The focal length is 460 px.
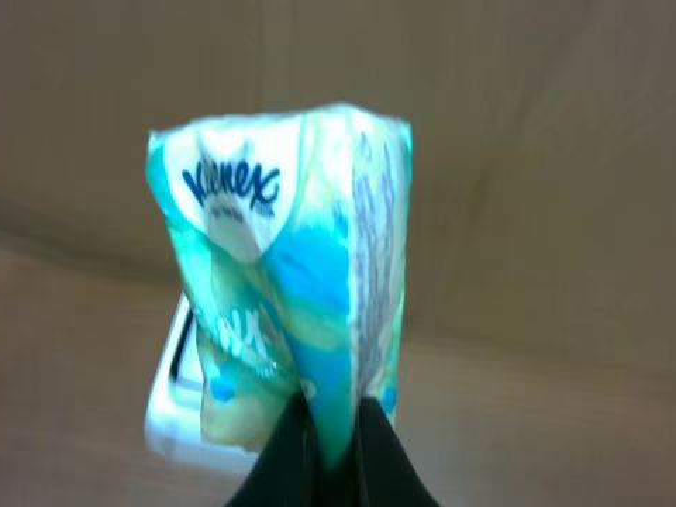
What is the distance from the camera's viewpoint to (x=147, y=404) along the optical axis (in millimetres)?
375

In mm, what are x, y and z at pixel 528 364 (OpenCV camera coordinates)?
(185, 107, 441)

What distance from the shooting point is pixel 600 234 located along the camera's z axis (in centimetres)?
30.2

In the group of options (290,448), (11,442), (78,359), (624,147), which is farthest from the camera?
(78,359)

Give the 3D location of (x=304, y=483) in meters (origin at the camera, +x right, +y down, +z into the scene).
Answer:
(-0.004, 0.032, 0.063)

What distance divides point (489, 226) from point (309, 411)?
0.851 feet

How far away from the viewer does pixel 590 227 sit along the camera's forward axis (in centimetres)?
29.9

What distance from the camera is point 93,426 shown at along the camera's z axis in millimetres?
360

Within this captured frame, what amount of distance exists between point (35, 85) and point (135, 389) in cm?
24.0

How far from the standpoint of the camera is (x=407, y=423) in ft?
1.287

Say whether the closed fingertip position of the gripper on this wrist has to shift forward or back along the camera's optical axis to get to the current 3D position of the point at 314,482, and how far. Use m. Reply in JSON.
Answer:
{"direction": "back", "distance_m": 0.019}

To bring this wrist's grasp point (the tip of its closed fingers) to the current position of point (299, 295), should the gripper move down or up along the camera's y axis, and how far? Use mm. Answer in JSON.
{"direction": "up", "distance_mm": 28}

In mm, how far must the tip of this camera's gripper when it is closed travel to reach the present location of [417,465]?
317

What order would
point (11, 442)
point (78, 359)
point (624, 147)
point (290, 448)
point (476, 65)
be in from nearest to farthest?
1. point (290, 448)
2. point (476, 65)
3. point (624, 147)
4. point (11, 442)
5. point (78, 359)

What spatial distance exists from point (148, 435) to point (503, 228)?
31.2 cm

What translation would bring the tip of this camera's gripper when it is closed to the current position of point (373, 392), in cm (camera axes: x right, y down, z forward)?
(0.6, -0.8, -0.8)

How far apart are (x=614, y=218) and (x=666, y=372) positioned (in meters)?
0.229

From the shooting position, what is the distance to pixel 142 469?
34.6cm

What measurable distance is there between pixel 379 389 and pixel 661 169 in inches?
9.95

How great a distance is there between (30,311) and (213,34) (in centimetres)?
31.8

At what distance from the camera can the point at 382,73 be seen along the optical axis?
0.241 metres

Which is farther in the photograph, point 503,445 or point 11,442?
point 503,445

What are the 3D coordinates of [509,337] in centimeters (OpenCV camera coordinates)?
(15.8, 7.7, 41.9)

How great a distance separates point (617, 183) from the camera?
0.269m

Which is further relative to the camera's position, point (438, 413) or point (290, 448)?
point (438, 413)

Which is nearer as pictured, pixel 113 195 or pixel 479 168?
pixel 479 168

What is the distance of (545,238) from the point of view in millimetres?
314
